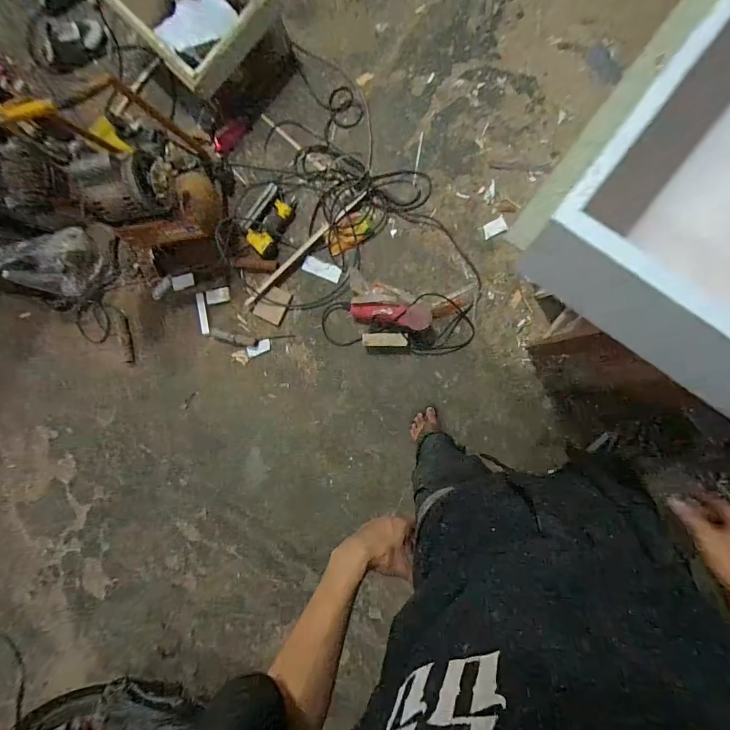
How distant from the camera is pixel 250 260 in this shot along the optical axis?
4.776 ft

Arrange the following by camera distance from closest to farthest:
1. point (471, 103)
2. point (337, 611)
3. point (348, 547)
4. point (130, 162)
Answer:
point (337, 611) → point (348, 547) → point (130, 162) → point (471, 103)

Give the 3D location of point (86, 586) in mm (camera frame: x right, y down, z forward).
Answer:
(-1183, 941, 1646)

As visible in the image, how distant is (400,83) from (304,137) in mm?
385

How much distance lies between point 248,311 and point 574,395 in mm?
1187

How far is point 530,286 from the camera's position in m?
1.30

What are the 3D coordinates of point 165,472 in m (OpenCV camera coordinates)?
(-0.804, 0.436, 1.563)

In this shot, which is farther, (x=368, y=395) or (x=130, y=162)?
(x=368, y=395)

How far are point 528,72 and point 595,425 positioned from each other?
1.19 meters

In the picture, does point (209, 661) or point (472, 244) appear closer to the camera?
point (472, 244)

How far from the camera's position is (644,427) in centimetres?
111.9

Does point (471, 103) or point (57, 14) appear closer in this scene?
point (471, 103)

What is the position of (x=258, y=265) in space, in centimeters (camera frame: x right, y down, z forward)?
(-39.9, -37.5, 145.8)

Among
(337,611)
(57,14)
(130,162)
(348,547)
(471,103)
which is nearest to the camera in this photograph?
(337,611)

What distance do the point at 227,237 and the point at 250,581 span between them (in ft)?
4.42

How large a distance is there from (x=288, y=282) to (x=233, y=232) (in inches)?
10.55

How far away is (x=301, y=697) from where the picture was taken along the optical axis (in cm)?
37.7

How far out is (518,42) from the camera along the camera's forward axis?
1288 millimetres

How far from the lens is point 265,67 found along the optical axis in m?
1.36

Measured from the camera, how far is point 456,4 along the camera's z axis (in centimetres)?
129.2

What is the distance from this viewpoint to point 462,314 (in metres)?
1.36

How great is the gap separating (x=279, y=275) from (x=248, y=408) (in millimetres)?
536

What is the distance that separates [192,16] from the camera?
137.8 centimetres
